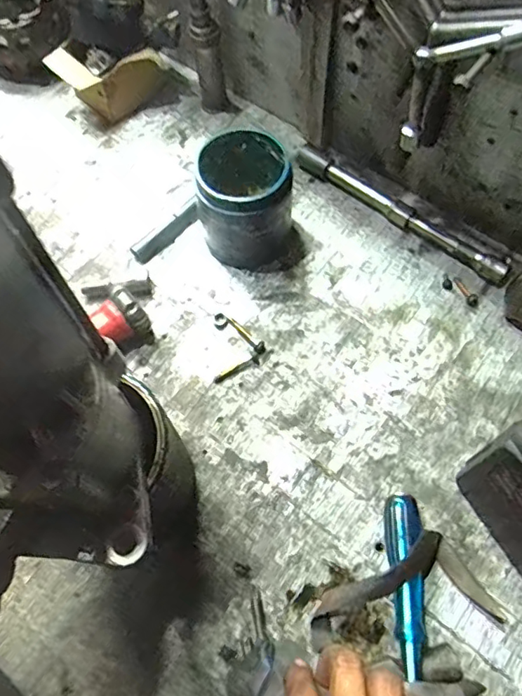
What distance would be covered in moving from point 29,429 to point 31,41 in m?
0.577

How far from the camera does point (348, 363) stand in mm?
515

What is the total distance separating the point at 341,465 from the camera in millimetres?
475

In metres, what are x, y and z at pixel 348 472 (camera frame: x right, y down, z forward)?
(0.076, 0.108, 0.472)

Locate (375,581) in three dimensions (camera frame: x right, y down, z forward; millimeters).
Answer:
(85, 172, 401)

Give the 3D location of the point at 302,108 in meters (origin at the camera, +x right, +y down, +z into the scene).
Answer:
(0.046, -0.267, 0.606)

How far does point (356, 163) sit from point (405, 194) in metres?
0.066

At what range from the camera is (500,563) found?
0.439 meters

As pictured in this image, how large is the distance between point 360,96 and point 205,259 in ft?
0.734

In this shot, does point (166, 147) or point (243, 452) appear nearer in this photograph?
point (243, 452)

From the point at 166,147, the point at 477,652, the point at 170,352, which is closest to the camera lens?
the point at 477,652

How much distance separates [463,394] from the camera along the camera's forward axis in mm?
499

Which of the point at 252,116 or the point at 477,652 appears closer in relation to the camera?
the point at 477,652

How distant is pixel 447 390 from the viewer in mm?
501

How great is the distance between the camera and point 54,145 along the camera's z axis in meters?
0.639

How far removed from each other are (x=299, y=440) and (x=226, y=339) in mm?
122

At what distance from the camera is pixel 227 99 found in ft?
2.135

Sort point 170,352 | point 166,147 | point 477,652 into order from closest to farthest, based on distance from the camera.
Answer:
point 477,652
point 170,352
point 166,147

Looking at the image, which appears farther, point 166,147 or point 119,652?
point 166,147

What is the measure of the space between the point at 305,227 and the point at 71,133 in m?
0.307

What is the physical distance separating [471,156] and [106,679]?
0.539m

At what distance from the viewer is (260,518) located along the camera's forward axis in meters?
0.458

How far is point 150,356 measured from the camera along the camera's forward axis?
1.720 ft
